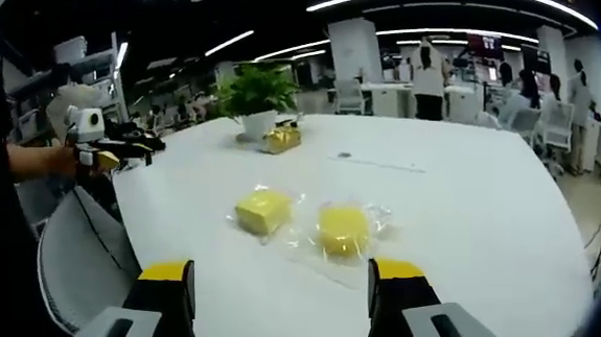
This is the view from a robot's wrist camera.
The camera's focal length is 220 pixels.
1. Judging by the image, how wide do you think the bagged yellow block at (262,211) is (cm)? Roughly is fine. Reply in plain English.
The real-world width of the bagged yellow block at (262,211) is close to 10 centimetres.
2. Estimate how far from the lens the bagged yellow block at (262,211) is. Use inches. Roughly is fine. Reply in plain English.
Relative to the camera, the bagged yellow block at (262,211) sits at a depth of 15 inches.
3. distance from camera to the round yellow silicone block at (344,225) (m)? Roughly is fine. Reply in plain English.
In camera coordinates, the round yellow silicone block at (344,225) has a depth of 0.30 metres.
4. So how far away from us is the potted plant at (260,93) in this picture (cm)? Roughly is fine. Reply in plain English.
The camera is separated from the potted plant at (260,93) by 86 centimetres.
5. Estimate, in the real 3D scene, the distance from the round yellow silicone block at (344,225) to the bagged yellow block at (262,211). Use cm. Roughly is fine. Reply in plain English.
The real-world distance between the round yellow silicone block at (344,225) and the bagged yellow block at (262,211) is approximately 14 centimetres.
